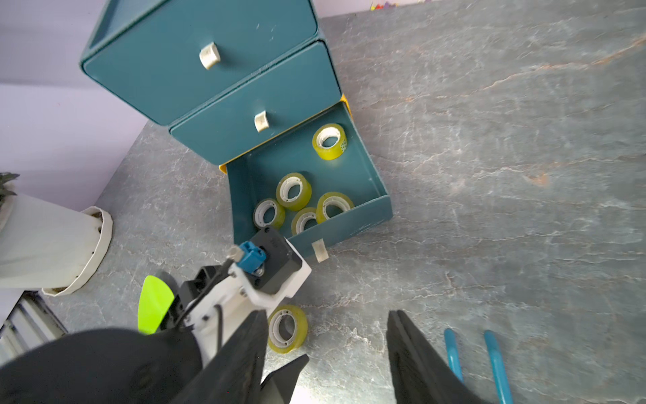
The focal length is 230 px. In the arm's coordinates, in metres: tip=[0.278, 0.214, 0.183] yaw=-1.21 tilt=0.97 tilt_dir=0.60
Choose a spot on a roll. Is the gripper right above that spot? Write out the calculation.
Roll: at (328, 131)
Where the gripper would land: (378, 321)
Gap right in the picture: about -0.047 m
Gap up in the picture: about 0.235 m
Picture right, in the arm's axes = (cos(yaw), sin(yaw)) = (cos(-1.21), sin(-1.21)) = (0.353, -0.936)
Picture up, in the arm's axes = (-sin(yaw), cos(yaw)) = (0.936, 0.353)
Move = gap right * picture right + gap up * picture up = -0.047 * (0.353, -0.936) + 0.235 * (0.936, 0.353) = (0.203, 0.127) m
Goal = tip + move = (0.278, 0.214) + (0.203, 0.127) = (0.481, 0.341) m
Length of the move = sqrt(0.203^2 + 0.127^2) = 0.239 m
Lined up (within 0.02 m)? 0.239 >= 0.02, so no
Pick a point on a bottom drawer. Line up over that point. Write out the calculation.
Bottom drawer: at (348, 174)
Where the gripper would land: (378, 321)
Gap right in the picture: about -0.023 m
Gap up in the picture: about 0.170 m
Picture right, in the arm's axes = (cos(yaw), sin(yaw)) = (cos(-1.21), sin(-1.21)) = (0.353, -0.936)
Picture up, in the arm's axes = (-sin(yaw), cos(yaw)) = (0.936, 0.353)
Move = gap right * picture right + gap up * picture up = -0.023 * (0.353, -0.936) + 0.170 * (0.936, 0.353) = (0.151, 0.082) m
Goal = tip + move = (0.278, 0.214) + (0.151, 0.082) = (0.429, 0.296) m
Length of the move = sqrt(0.151^2 + 0.082^2) = 0.172 m
Lined up to begin with (within 0.02 m)? 0.172 >= 0.02, so no
